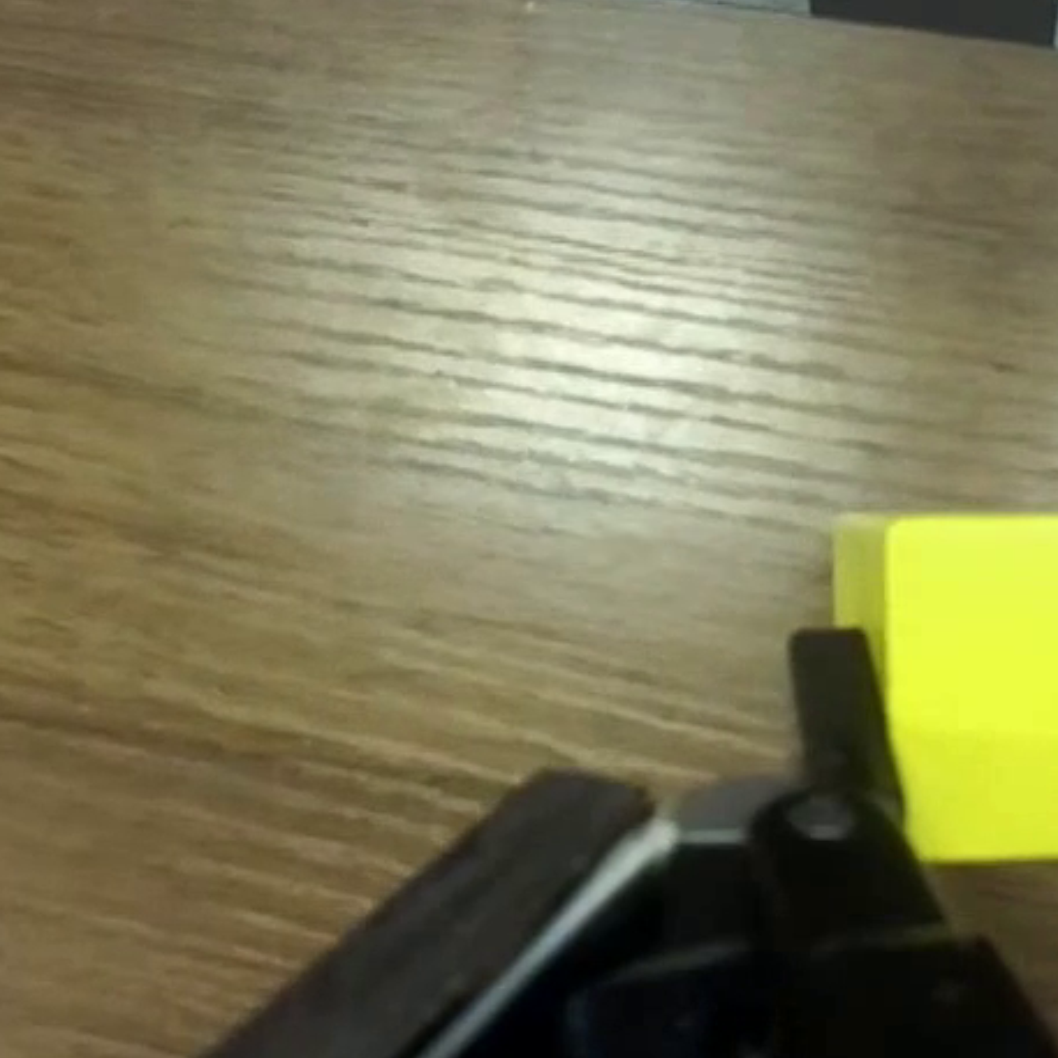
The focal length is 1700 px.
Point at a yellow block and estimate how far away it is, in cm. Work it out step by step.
Pixel: (1040, 616)
Endpoints: (1031, 517), (1031, 857)
Size in the image = 857 - 517 = 340 px
Real size ~ 3.1 cm
Depth = focal length * real size / size in the image = 1700 * 3.1 / 340 = 15.5 cm
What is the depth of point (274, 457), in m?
0.242
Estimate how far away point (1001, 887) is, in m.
0.224
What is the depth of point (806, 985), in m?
0.105
